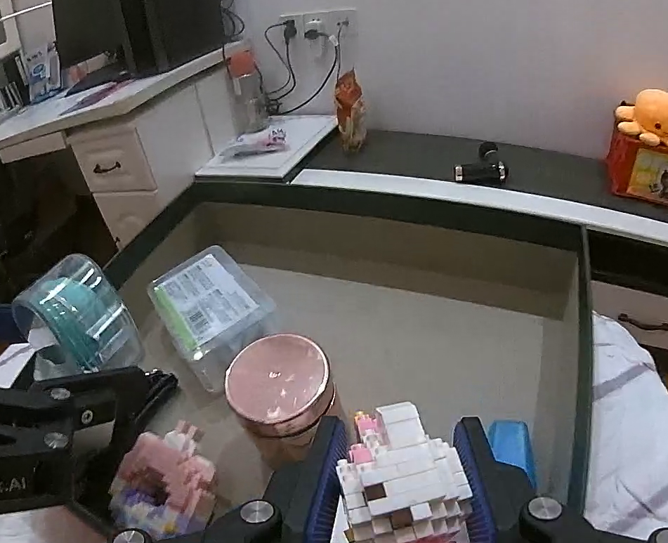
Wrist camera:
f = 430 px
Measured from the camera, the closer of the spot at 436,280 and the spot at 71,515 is the spot at 71,515.
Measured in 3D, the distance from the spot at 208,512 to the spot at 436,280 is 191 millimetres.
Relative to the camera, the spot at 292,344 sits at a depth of 180 millimetres.
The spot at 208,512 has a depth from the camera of 167 millimetres.
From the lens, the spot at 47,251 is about 1891 millimetres away.
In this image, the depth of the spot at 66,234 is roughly 2005 millimetres.
